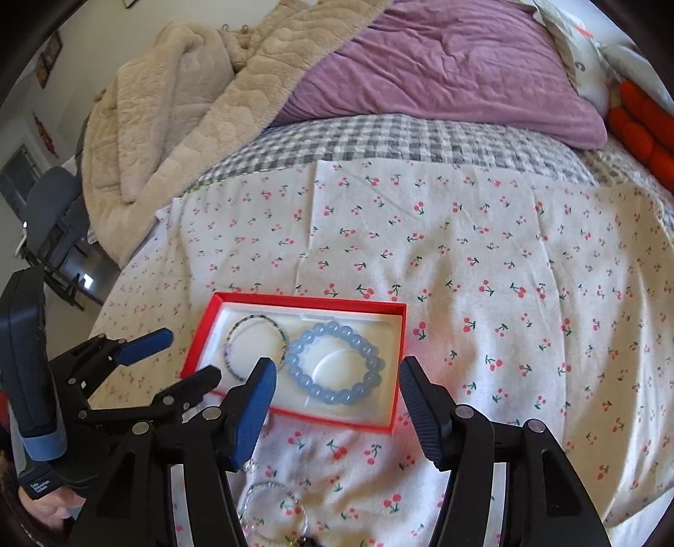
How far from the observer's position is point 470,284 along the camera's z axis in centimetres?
22.0

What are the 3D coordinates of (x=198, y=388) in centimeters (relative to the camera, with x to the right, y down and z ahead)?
(-8.3, 5.5, 13.1)

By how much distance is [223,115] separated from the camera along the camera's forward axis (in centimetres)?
45.5

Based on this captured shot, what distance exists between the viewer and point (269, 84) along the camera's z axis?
1.349ft

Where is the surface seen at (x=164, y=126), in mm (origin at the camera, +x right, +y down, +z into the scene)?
(-470, -459, 469)

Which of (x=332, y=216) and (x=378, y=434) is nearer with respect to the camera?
(x=378, y=434)

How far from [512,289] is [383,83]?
0.46 m

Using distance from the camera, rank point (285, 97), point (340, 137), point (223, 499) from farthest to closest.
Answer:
point (285, 97) > point (340, 137) > point (223, 499)

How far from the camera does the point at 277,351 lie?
0.21 m

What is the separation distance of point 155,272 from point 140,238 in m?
0.16

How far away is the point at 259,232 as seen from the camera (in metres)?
0.34

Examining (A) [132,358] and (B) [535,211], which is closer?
(A) [132,358]

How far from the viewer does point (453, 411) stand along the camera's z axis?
2.69 inches

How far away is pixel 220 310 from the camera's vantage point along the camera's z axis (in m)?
0.24

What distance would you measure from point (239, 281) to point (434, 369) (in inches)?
9.25

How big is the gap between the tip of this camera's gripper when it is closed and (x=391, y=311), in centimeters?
8.0

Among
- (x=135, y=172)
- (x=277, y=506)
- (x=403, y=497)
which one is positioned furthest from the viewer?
(x=135, y=172)

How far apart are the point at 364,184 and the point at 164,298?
0.33 m

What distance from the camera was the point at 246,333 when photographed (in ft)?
0.73

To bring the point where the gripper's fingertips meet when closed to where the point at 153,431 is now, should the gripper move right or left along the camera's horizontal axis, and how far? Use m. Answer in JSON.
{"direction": "left", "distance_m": 0.060}

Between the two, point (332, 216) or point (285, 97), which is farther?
point (285, 97)

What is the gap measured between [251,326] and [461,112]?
0.52 metres

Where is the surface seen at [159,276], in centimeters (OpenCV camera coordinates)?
(-30.6, -3.3, 36.7)

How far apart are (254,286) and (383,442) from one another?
0.22 metres

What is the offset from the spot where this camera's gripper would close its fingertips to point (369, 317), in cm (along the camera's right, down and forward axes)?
(2.3, -2.0, 7.2)

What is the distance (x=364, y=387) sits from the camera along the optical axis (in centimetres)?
17.6

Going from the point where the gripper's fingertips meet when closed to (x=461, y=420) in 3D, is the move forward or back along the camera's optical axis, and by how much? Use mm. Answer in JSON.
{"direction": "back", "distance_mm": 65}
